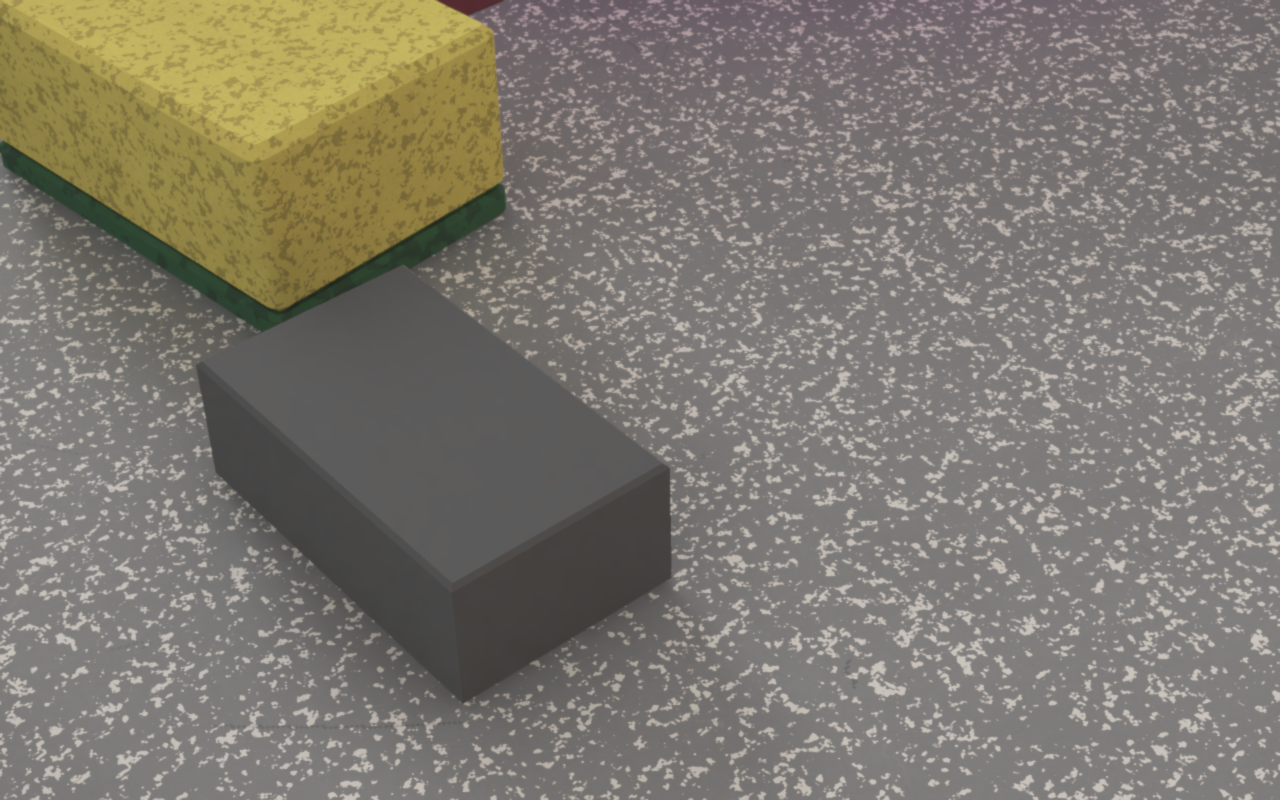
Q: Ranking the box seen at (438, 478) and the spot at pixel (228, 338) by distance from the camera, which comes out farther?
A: the spot at pixel (228, 338)
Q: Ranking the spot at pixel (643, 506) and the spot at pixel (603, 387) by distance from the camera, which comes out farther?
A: the spot at pixel (603, 387)
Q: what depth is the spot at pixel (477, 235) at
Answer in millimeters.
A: 423 mm
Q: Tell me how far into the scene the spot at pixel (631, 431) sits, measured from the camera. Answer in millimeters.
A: 379 mm
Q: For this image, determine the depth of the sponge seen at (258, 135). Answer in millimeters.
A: 377 mm
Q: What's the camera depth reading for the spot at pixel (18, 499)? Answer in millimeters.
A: 369 mm
